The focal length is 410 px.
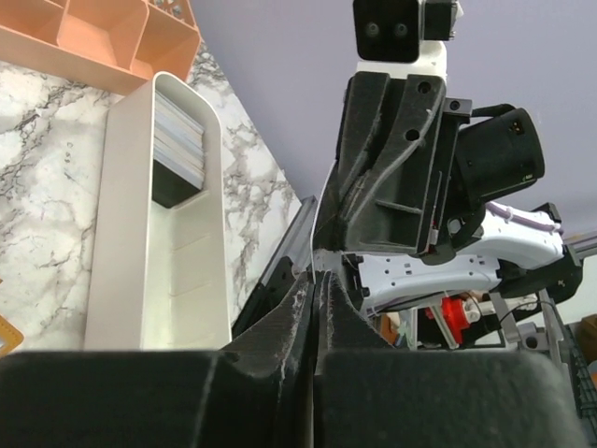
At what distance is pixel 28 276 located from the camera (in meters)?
0.348

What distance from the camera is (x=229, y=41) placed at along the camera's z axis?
2.381 ft

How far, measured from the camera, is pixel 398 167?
220mm

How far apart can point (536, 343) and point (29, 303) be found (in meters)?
0.819

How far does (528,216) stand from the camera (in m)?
0.449

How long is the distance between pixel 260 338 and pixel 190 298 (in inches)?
14.63

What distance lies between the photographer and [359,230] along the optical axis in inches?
7.39

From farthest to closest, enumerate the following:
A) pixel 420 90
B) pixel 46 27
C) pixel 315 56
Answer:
pixel 315 56
pixel 46 27
pixel 420 90

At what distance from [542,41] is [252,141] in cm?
49.9

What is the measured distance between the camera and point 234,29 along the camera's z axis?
0.713 metres

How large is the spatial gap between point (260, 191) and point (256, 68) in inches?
8.91

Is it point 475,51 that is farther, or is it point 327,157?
point 327,157

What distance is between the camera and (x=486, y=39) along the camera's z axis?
1.998ft

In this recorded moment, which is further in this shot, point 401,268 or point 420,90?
point 401,268

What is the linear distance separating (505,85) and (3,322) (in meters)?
0.707

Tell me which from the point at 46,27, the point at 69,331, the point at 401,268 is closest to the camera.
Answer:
the point at 69,331

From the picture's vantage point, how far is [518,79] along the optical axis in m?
0.626

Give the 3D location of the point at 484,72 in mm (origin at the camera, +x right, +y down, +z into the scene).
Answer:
(305, -249, 635)

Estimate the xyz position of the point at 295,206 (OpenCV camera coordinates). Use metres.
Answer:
(-0.004, -0.034, 0.787)

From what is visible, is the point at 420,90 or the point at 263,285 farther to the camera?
the point at 263,285

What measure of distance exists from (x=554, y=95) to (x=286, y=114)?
465 millimetres

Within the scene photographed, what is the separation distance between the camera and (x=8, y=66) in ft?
1.304

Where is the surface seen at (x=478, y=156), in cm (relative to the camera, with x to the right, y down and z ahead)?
(13.3, -5.0, 28.7)
